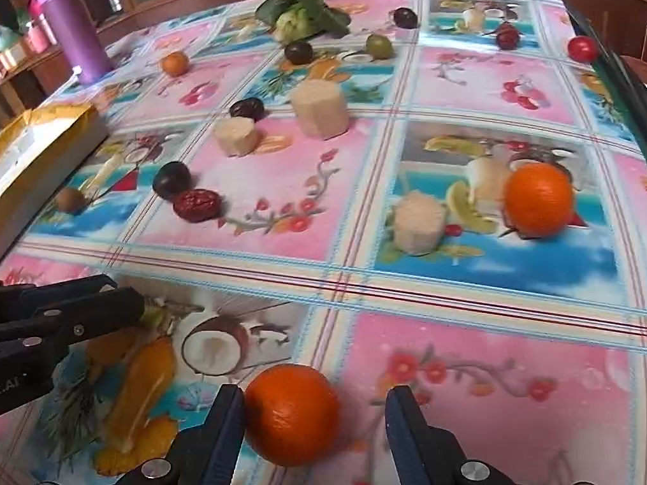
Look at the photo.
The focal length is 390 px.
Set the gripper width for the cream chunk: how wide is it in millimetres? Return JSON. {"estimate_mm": 25}
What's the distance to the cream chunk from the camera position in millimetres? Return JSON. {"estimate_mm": 165}
